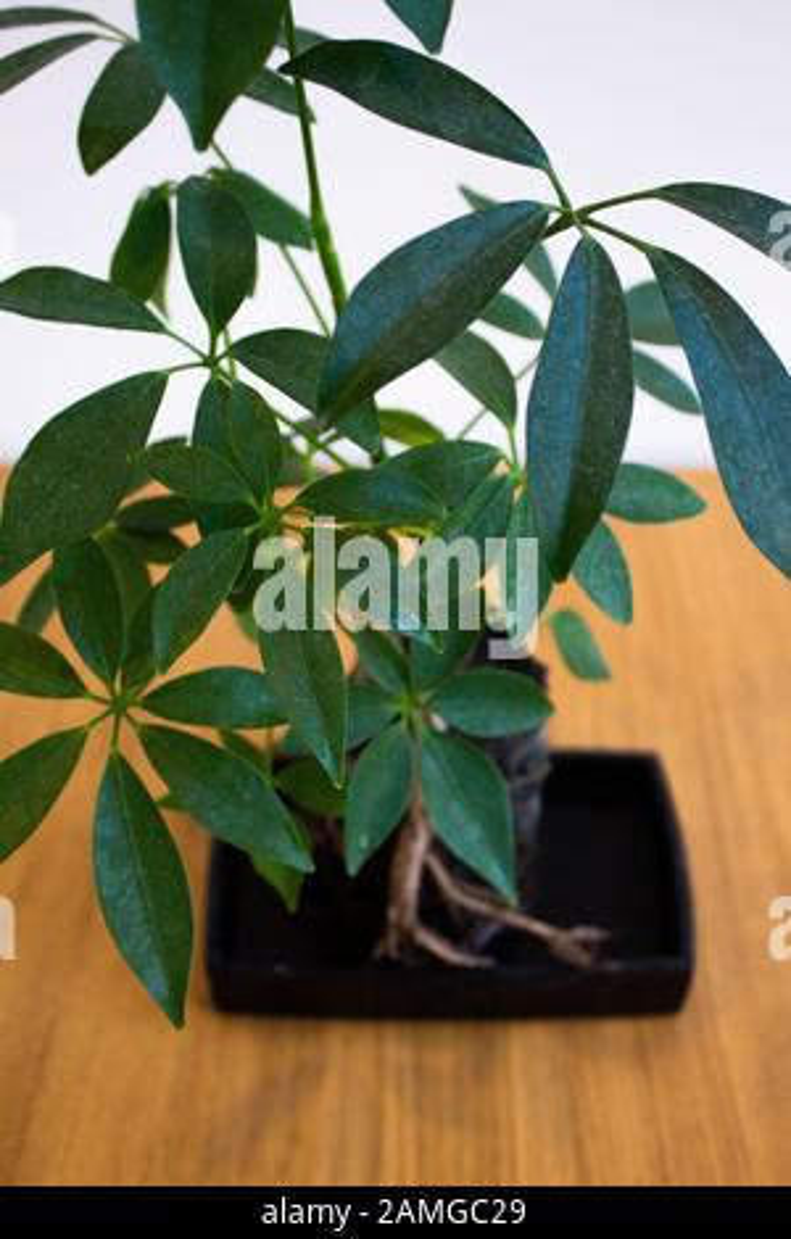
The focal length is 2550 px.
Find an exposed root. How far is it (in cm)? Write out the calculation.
Pixel: (518, 921)
Opposite edges: (425, 865), (597, 955)
Size in pixels = sqrt((597 - 425)^2 + (955 - 865)^2) = 194 px
True size ≈ 7.9 cm
Depth = focal length * true size / size in pixels = 2550 * 7.9 / 194 = 103.8 cm
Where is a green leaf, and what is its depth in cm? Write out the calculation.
Pixel: (578, 407)
Opposite edges: (560, 578), (597, 243)
Size in pixels = sqrt((597 - 560)^2 + (578 - 243)^2) = 337 px
True size ≈ 9.5 cm
Depth = focal length * true size / size in pixels = 2550 * 9.5 / 337 = 71.9 cm
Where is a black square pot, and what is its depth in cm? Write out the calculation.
Pixel: (573, 889)
Opposite edges: (209, 974), (684, 879)
Size in pixels = sqrt((684 - 209)^2 + (974 - 879)^2) = 484 px
True size ≈ 20.1 cm
Depth = focal length * true size / size in pixels = 2550 * 20.1 / 484 = 105.9 cm
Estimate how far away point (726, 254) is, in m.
1.34
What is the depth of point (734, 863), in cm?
112.2
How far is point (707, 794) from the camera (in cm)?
115.4
